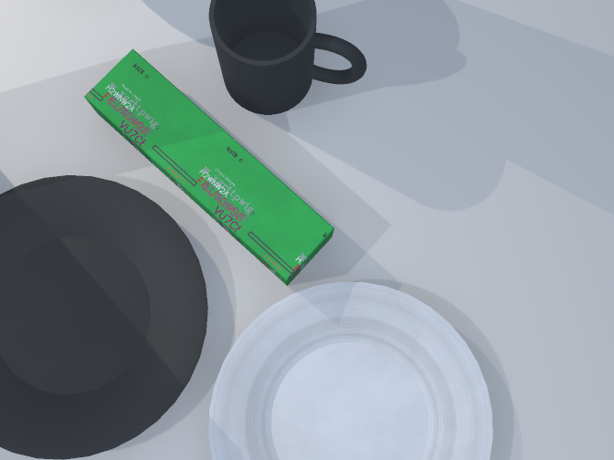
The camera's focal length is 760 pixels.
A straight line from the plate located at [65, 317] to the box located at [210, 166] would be 15 cm long.
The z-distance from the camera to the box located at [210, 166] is 51 cm.
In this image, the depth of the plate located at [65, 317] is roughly 52 cm.
